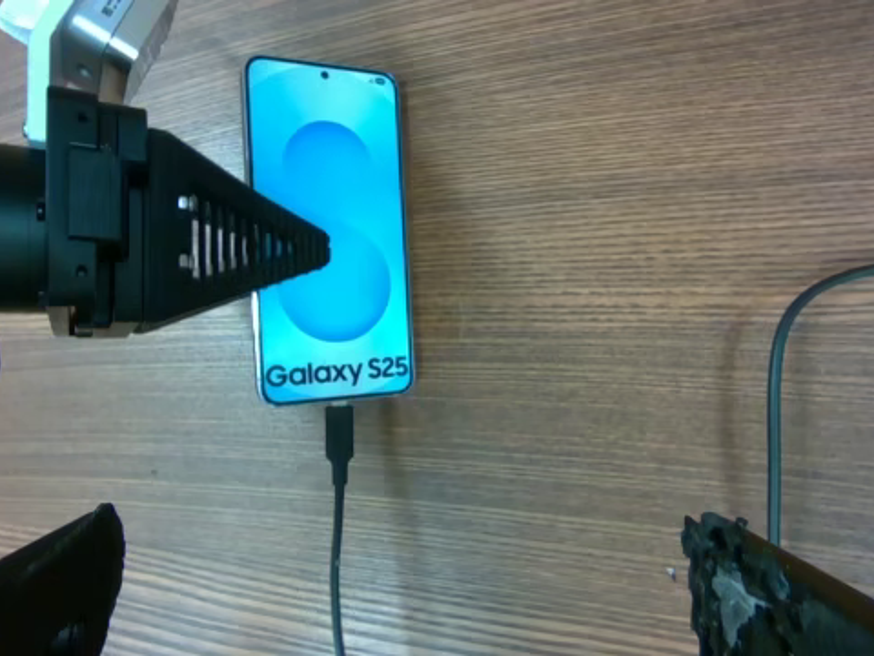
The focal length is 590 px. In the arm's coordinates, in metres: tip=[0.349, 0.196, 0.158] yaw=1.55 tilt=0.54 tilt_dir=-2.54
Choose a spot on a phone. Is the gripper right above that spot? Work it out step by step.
Phone: pixel (323, 108)
Where the gripper would land: (537, 409)
Error right in the picture ~ -0.090 m
Error up in the picture ~ 0.129 m
Picture right, in the arm's axes = (cos(yaw), sin(yaw)) = (cos(1.55), sin(1.55)) = (0.021, 1.000)
Picture up, in the arm's axes = (-sin(yaw), cos(yaw)) = (-1.000, 0.021)
Move = error right * picture right + error up * picture up = -0.090 * (0.021, 1.000) + 0.129 * (-1.000, 0.021) = (-0.131, -0.087) m
New position = tip + move = (0.349, 0.196) + (-0.131, -0.087) = (0.218, 0.109) m
Distance to move = sqrt((-0.131)**2 + (-0.087)**2) = 0.157 m
Lined up (within 0.02 m)? 0.157 >= 0.02, so no
